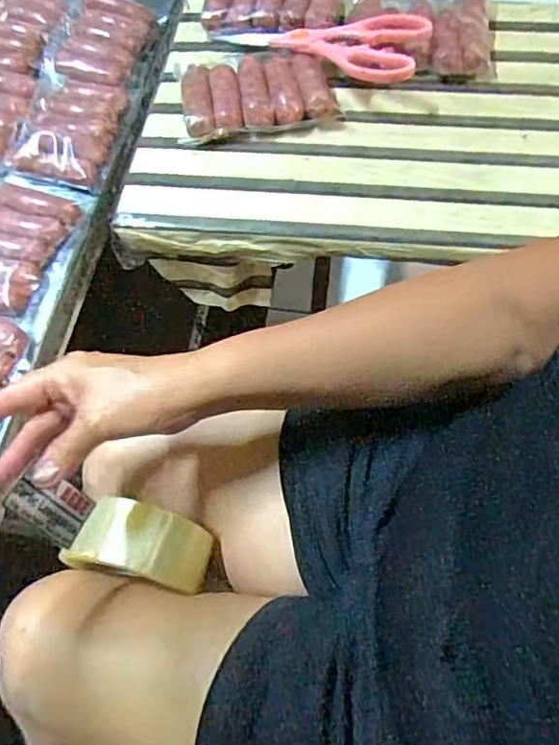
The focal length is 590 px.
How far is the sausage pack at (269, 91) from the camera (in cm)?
53.9
